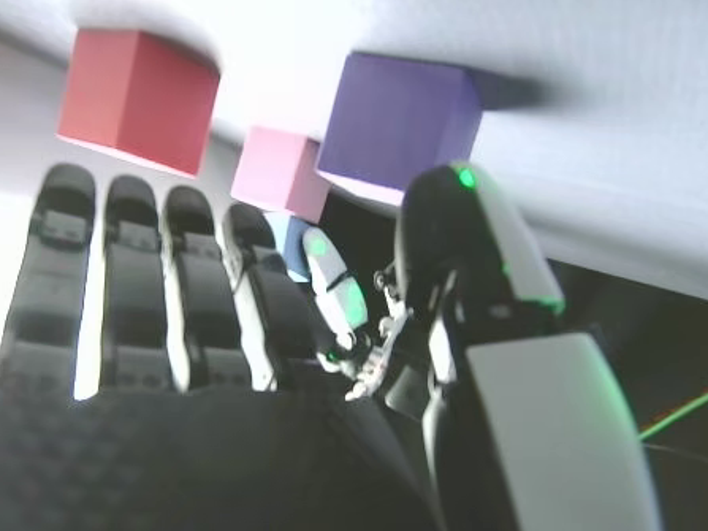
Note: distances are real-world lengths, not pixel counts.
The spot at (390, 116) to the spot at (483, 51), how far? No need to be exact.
approximately 38 mm
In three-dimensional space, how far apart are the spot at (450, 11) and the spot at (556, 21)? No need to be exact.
approximately 29 mm
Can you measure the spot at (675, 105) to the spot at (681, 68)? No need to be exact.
approximately 28 mm
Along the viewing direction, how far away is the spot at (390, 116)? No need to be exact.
approximately 196 mm
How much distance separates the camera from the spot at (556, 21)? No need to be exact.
approximately 147 mm
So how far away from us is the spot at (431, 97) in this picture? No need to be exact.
approximately 193 mm
